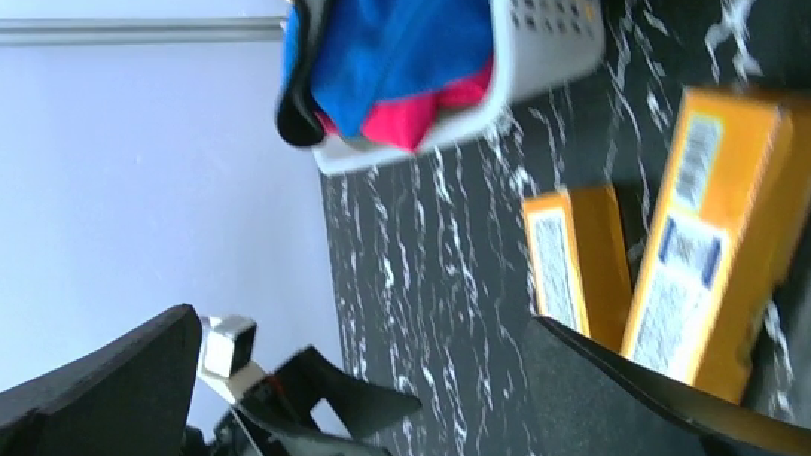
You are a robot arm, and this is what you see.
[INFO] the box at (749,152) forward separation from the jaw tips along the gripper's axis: 10.8 cm
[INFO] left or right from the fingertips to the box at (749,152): Right
